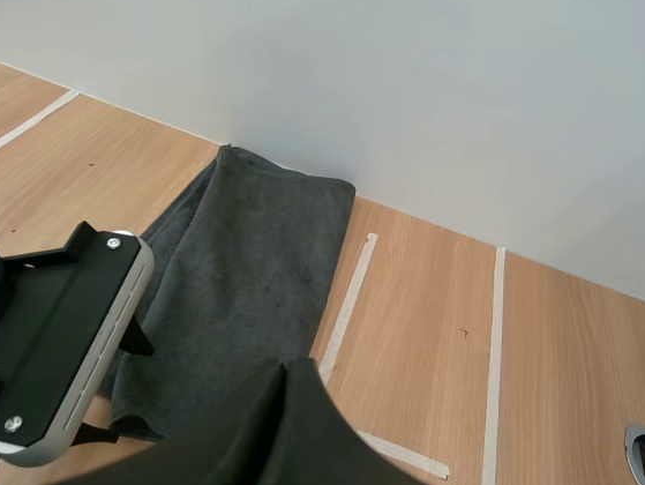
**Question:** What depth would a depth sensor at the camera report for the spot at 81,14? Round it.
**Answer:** 0.54 metres

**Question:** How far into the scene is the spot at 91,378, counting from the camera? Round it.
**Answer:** 0.21 metres

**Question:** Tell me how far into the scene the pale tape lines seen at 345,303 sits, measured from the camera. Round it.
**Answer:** 0.47 metres

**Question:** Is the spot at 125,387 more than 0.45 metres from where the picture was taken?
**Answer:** no

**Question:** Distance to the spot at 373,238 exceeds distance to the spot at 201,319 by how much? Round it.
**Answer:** 0.13 metres

